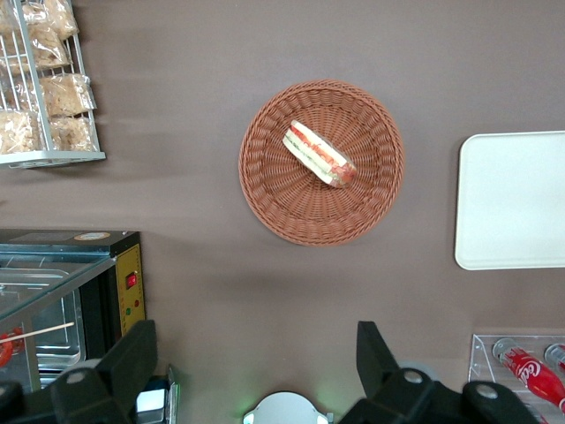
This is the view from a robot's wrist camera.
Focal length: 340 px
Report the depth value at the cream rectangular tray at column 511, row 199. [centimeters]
Depth: 66.0 cm.
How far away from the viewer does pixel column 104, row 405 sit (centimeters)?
Approximately 8.7 cm.
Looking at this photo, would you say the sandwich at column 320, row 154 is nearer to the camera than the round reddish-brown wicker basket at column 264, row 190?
Yes.
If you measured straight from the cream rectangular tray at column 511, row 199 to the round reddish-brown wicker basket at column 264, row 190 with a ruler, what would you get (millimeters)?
It comes to 479 mm.
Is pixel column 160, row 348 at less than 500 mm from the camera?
No.
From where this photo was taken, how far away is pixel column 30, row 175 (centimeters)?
I'd say 68.8 cm.
